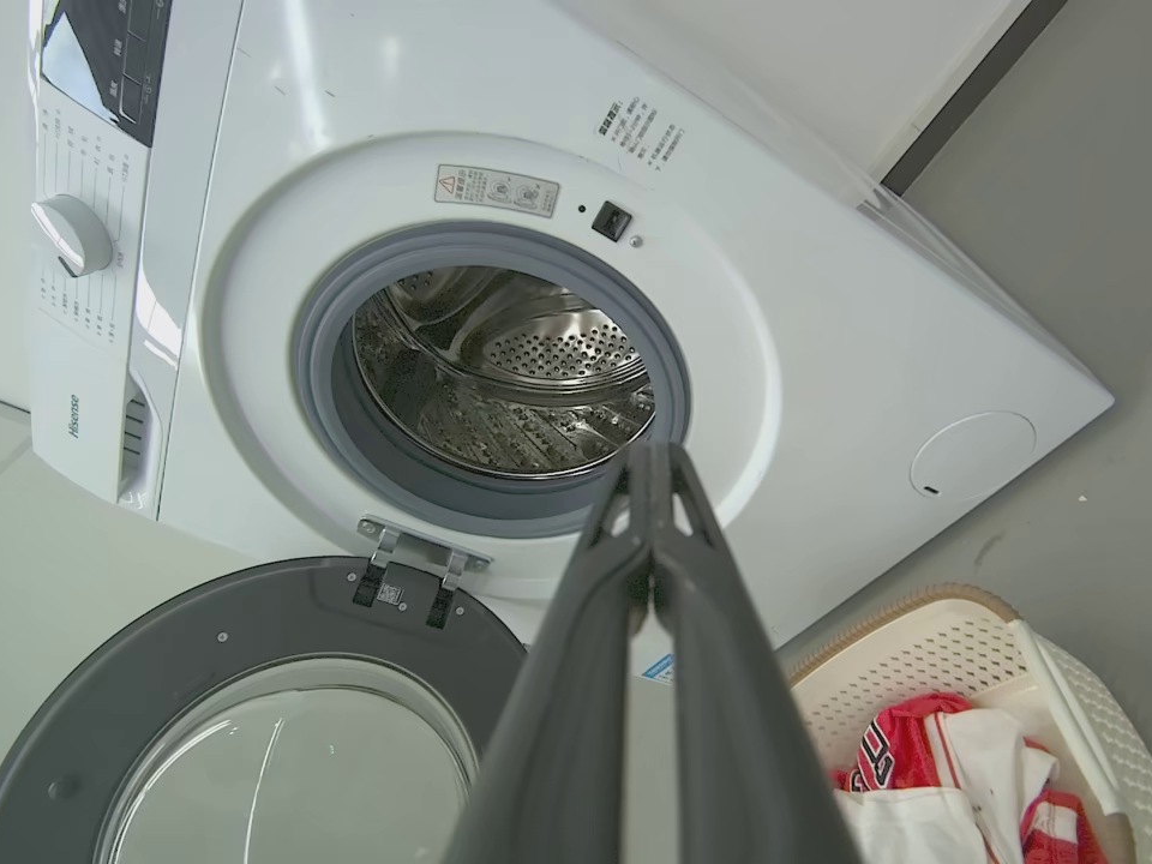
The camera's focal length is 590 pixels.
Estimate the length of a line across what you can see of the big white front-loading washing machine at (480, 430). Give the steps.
Physical span ~ 94.9 cm
Endpoints: (33, 430), (1075, 430)
Span in the image = 1075 - 33 = 1042 px
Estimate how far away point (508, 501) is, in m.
0.645
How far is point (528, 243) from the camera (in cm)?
42.2
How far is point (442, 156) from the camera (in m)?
0.381
